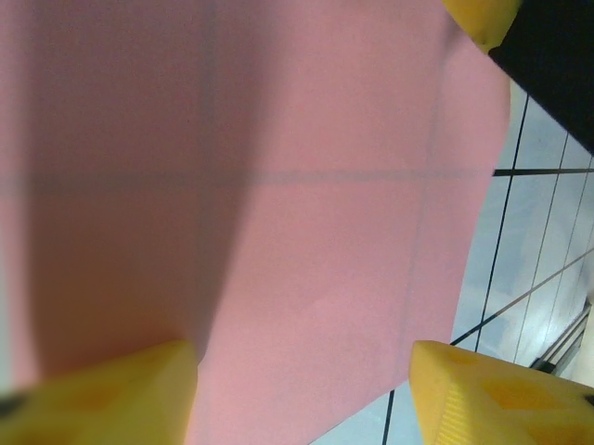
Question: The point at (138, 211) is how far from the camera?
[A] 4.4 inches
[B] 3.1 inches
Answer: [B] 3.1 inches

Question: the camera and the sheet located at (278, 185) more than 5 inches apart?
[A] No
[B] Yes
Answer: [A] No

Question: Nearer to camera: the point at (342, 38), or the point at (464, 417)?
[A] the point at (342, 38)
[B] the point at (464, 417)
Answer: [B] the point at (464, 417)

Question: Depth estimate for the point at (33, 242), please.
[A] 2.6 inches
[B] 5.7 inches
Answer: [A] 2.6 inches

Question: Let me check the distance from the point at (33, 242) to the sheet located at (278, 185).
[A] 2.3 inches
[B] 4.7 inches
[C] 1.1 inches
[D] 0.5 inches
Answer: [A] 2.3 inches

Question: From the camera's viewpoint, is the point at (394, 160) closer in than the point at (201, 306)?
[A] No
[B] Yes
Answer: [A] No

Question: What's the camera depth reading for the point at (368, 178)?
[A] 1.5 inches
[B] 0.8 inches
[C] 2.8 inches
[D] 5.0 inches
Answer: [D] 5.0 inches

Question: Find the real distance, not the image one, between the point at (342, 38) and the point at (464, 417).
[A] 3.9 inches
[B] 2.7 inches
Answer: [A] 3.9 inches

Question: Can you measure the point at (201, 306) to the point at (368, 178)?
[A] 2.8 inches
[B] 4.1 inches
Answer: [A] 2.8 inches

